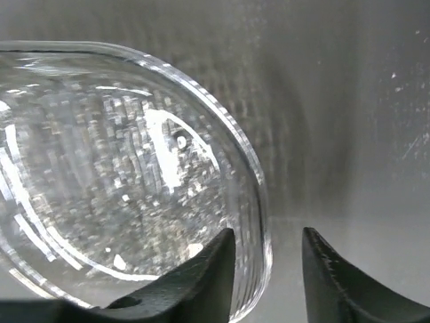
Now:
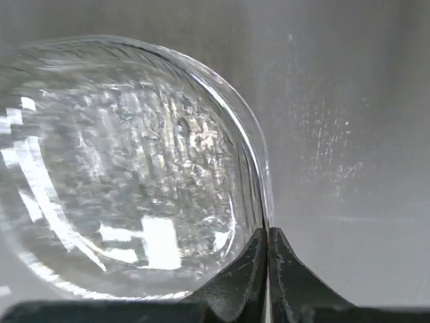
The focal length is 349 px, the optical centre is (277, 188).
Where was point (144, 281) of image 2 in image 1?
hidden
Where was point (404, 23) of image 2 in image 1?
out of view
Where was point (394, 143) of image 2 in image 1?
out of view
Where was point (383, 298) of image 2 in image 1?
out of view
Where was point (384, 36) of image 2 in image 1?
out of view
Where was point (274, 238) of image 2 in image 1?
on the gripper
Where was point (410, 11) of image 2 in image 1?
out of view
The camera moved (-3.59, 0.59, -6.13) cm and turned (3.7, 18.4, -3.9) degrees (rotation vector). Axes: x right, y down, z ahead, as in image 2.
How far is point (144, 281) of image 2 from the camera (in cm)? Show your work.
In image 1: hidden, so can't triangulate
Depth ≈ 21.9 cm
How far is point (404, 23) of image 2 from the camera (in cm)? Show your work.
In image 1: out of view, so can't triangulate
Depth ≈ 16.9 cm
